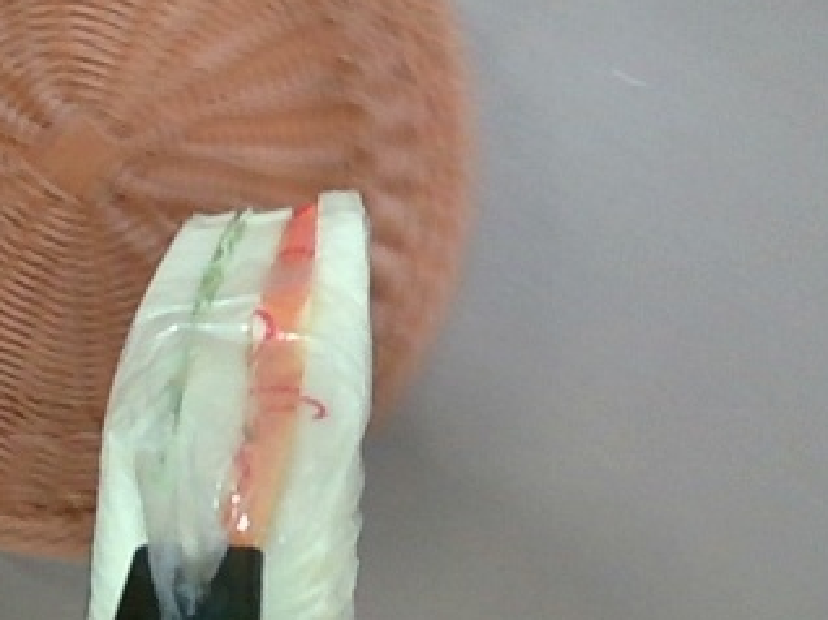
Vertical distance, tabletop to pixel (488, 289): 0.0cm
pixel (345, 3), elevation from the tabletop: 2.6cm
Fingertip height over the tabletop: 25.0cm
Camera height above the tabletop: 40.3cm
